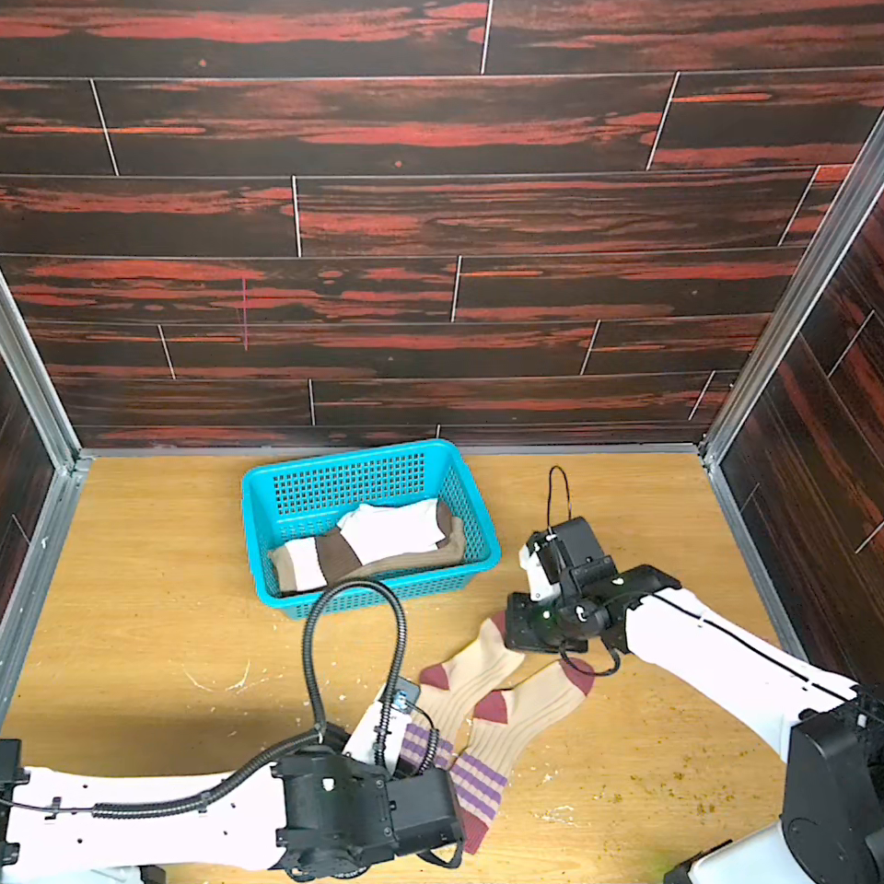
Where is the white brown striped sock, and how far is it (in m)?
(381, 530), 1.051 m
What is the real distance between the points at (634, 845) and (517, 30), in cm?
94.7
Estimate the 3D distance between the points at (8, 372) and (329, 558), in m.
0.593
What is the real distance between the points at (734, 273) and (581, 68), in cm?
39.3
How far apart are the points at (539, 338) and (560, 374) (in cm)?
8.7
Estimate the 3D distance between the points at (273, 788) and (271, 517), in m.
0.651
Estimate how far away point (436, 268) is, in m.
0.958
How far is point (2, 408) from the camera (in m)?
1.081
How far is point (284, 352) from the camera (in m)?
1.064
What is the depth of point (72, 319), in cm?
103.2
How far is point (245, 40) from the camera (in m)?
0.744
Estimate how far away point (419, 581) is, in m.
0.966
